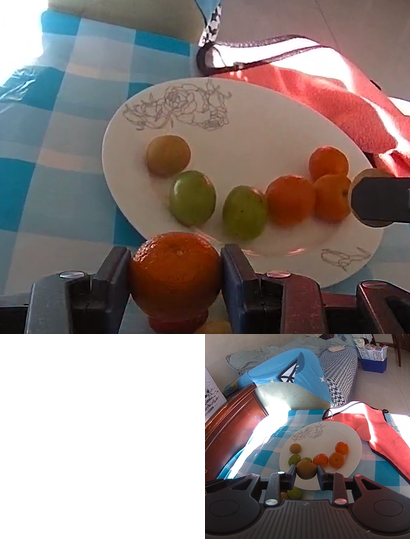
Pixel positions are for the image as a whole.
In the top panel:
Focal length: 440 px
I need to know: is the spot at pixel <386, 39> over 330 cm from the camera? nope
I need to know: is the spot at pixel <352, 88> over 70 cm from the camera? nope
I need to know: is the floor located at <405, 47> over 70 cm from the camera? yep
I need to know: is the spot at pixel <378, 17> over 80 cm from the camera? yep
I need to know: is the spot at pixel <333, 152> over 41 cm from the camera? nope
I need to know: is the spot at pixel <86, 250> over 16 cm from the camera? yep
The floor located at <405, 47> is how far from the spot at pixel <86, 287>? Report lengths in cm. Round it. Somewhere around 171 cm.
